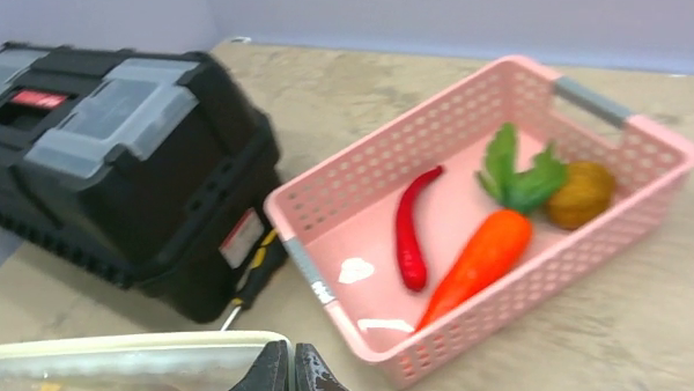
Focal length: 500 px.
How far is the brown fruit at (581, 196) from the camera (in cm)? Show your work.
Real size ≈ 6.4 cm
Edge pixels: (564, 228), (600, 163)
Apparent size = √((600 − 564)² + (228 − 163)²) = 74 px
Distance from the camera = focal length × real size / apparent size = 500 × 6.4 / 74 = 43.2 cm
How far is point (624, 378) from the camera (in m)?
0.36
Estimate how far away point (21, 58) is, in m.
0.59
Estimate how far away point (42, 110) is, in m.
0.50
